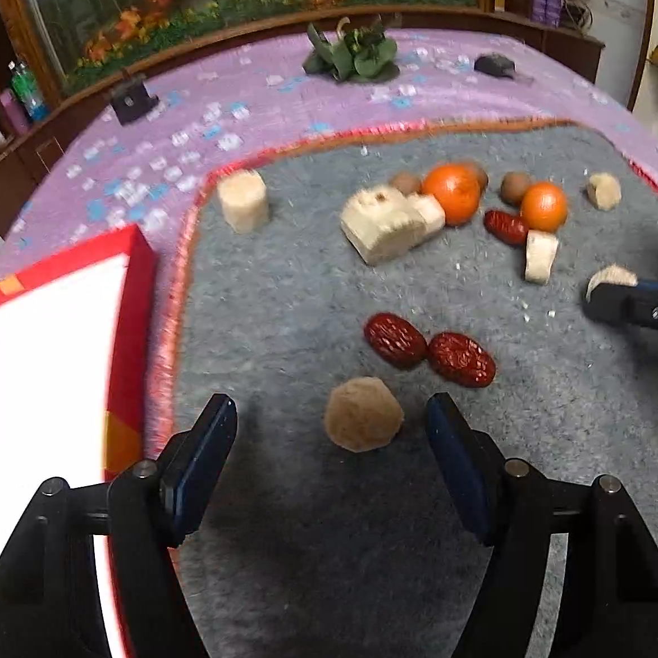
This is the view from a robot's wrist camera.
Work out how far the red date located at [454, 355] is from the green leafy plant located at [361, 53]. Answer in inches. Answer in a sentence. Between the red date located at [454, 355] and the green leafy plant located at [361, 53], the distance is 15.3in.
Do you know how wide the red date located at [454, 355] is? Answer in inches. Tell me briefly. In reality, the red date located at [454, 355] is 0.7in wide.
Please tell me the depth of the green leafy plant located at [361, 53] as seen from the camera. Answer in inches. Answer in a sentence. Relative to the camera, the green leafy plant located at [361, 53] sits at a depth of 13.2in.
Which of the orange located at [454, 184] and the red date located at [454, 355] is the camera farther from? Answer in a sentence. Of the orange located at [454, 184] and the red date located at [454, 355], the more remote from the camera is the orange.
